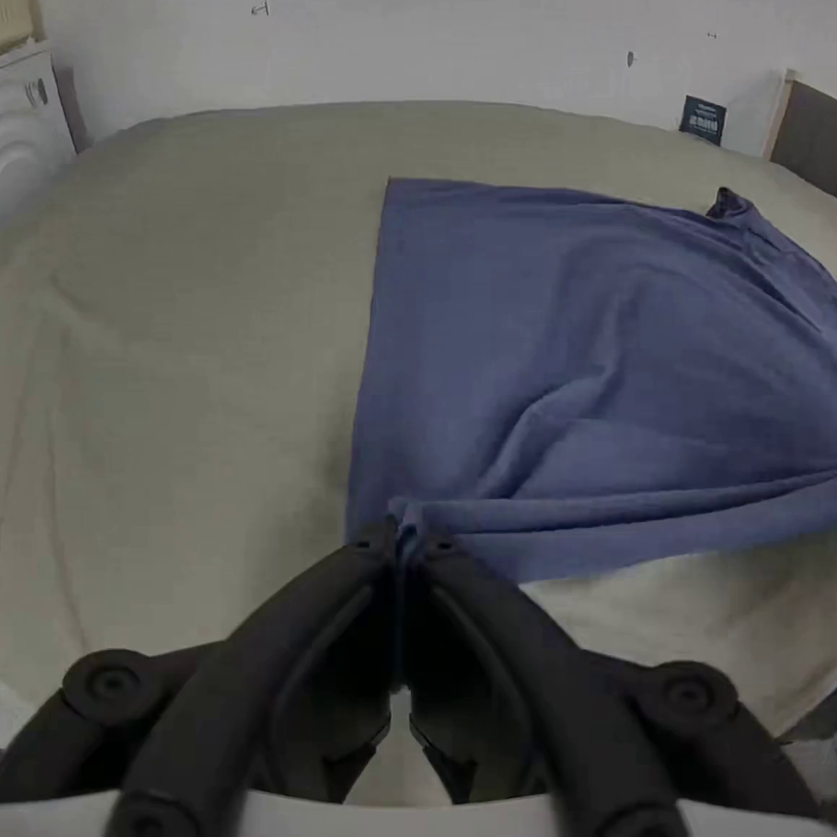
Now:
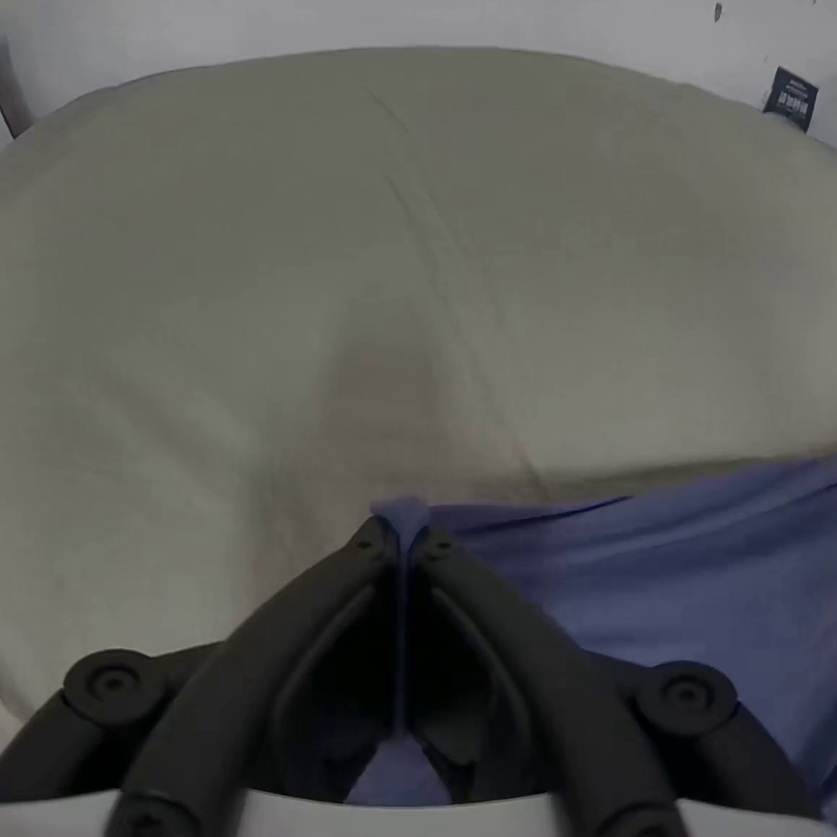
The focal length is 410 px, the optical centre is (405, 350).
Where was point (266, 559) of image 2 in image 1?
[350, 261]
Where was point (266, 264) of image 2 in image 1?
[335, 189]
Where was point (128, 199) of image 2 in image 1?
[233, 170]
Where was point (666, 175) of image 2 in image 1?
[556, 160]
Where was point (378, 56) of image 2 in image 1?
[376, 105]
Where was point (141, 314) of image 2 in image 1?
[268, 205]
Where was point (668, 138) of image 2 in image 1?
[568, 144]
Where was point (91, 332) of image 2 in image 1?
[236, 213]
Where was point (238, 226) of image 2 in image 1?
[315, 177]
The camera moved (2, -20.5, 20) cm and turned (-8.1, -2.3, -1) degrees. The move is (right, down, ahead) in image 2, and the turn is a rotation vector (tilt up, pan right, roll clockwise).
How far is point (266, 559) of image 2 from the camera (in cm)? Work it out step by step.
In image 1: (350, 261)
Lens distortion: too large to triangulate
Depth: about 13.6 cm
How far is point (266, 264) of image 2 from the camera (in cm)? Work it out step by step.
In image 1: (335, 189)
Lens distortion: too large to triangulate
Depth: about 22.8 cm
